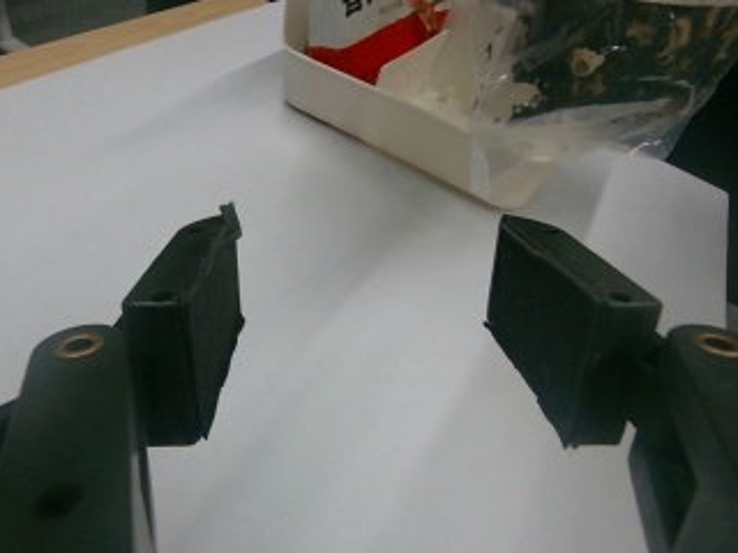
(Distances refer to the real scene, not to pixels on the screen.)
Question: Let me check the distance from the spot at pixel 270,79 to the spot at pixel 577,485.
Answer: about 15.0 in

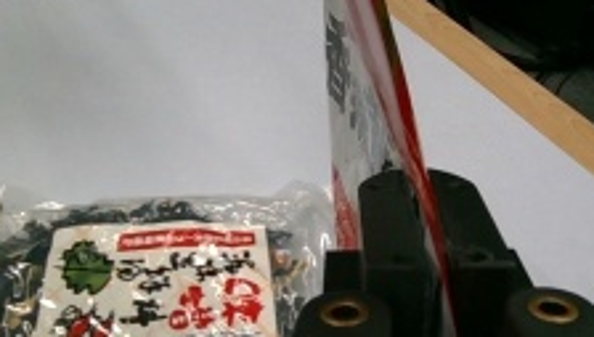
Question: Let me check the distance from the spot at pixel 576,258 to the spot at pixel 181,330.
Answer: about 10.0 in

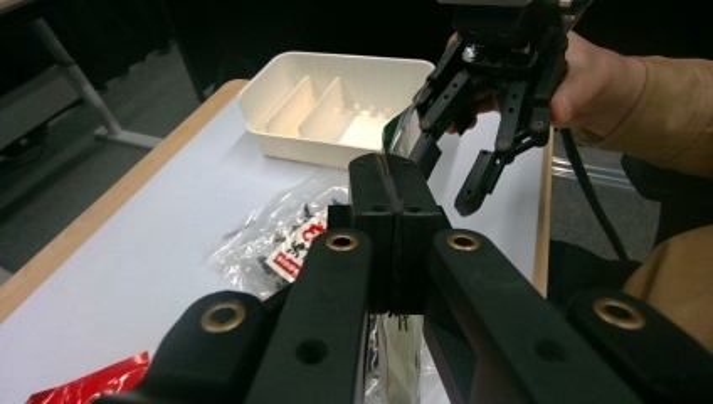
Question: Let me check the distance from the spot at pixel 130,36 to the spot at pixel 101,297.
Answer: about 95.5 in

